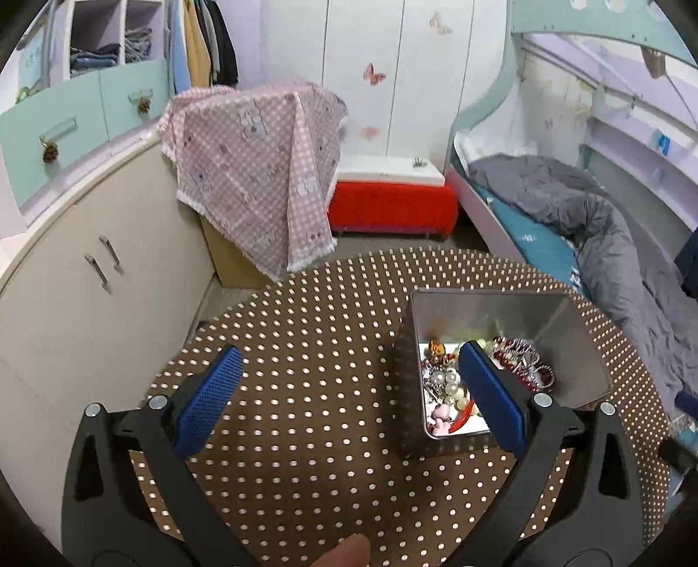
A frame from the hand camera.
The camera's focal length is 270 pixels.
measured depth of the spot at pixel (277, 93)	65.4 centimetres
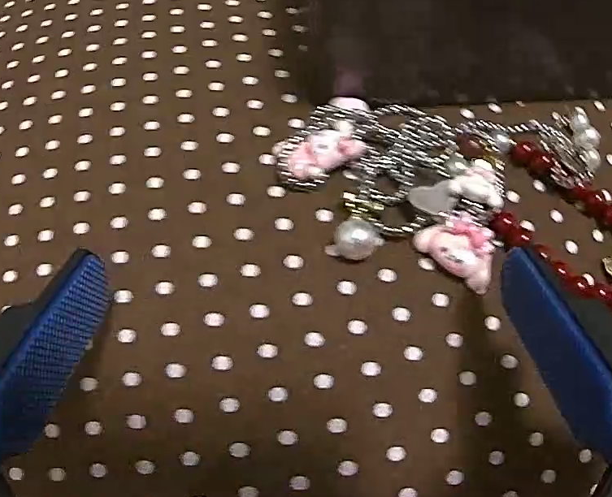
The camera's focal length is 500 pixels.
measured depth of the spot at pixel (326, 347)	12.7 centimetres
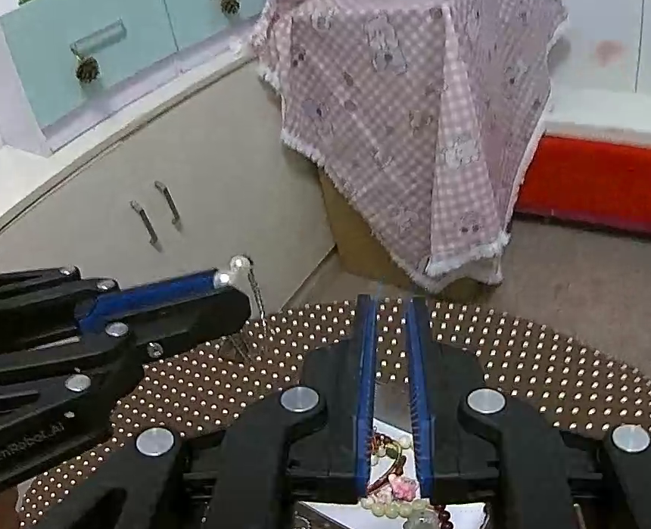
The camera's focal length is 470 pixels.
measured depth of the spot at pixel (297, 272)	136.4 centimetres
